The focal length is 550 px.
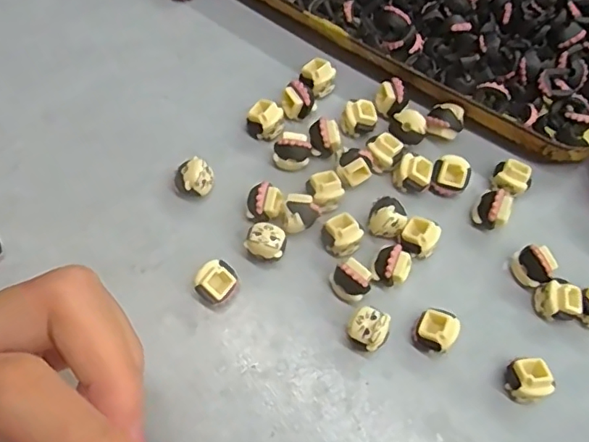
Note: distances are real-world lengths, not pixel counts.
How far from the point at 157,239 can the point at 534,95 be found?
7.27 inches

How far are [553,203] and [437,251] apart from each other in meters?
0.06

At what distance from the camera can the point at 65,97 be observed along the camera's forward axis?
0.841 feet

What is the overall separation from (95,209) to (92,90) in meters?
0.06

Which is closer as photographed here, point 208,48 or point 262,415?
point 262,415

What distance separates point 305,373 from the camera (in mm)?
214

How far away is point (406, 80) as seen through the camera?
0.26m

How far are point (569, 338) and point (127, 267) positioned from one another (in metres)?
0.18

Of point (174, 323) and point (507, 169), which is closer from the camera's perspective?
point (174, 323)

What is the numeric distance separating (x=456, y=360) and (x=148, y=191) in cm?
14.7

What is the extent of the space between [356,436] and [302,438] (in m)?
0.02

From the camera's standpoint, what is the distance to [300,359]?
0.22 m

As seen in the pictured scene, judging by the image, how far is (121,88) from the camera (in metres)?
0.26

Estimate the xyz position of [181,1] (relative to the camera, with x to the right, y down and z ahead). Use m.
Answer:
(-0.058, -0.112, 0.283)

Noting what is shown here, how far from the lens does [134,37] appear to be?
274 millimetres

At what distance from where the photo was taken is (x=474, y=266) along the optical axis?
235 mm

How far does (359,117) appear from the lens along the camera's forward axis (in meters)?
0.25

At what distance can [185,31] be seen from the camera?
27.7cm

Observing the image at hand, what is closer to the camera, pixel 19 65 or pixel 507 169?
pixel 507 169

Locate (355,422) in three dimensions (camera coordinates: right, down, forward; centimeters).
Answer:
(2.3, 7.6, 20.8)

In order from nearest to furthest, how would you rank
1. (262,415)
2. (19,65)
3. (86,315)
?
(86,315)
(262,415)
(19,65)

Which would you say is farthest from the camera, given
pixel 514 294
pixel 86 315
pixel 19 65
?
pixel 19 65

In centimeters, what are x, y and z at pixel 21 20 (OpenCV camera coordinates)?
(-13.6, -10.0, 27.4)
